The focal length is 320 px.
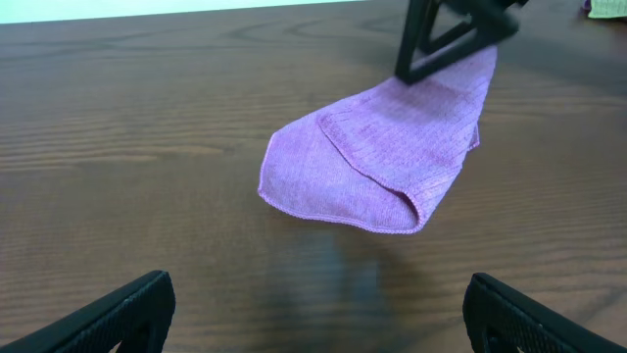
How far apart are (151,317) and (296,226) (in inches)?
6.74

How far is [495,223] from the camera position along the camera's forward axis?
0.832 ft

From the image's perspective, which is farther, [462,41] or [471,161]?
[471,161]

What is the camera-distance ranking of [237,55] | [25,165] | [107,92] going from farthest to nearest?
1. [237,55]
2. [107,92]
3. [25,165]

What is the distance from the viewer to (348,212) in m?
0.245

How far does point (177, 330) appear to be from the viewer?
0.201 meters

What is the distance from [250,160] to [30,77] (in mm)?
334

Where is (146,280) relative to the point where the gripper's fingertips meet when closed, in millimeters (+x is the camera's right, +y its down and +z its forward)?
(-44, -6, -12)

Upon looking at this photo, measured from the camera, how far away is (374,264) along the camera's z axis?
23.1 cm

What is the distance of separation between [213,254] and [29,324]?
11.9 cm

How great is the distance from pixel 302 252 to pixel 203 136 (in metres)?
0.166

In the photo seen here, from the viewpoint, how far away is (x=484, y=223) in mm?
254

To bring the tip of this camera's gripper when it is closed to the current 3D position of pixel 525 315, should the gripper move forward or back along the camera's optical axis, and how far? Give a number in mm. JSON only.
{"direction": "back", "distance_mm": 27}

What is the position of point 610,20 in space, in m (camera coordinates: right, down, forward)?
(0.467, -0.249, 0.501)

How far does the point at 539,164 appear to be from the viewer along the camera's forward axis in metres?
0.296

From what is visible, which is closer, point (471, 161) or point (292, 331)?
point (292, 331)

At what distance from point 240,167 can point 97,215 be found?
123 millimetres

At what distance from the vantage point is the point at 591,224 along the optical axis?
25.2cm

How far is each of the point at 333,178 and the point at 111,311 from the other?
20.5 cm

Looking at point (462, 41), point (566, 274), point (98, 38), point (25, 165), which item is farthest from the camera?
point (98, 38)

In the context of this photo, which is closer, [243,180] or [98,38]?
[243,180]

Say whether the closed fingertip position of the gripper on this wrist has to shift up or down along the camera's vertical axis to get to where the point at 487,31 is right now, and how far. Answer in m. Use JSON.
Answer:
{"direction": "up", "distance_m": 0.116}

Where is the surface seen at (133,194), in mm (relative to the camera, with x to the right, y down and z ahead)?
(-158, 15, 274)

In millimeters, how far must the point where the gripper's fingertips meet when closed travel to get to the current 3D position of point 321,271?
137

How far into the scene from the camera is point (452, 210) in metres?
0.262

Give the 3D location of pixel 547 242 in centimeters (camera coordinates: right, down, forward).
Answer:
(17.7, 5.0, 24.1)

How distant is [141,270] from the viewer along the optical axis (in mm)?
228
